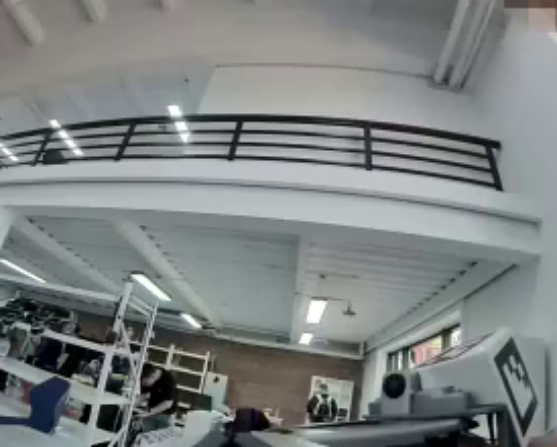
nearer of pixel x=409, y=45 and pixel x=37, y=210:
Pixel x=37, y=210
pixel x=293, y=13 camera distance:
3.9 m
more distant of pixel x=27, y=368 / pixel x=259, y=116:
Pixel x=259, y=116
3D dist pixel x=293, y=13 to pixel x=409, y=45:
1.5 m
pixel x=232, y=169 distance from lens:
2.6 m
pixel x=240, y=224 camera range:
2.5 m
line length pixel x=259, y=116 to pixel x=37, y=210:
2.5 m
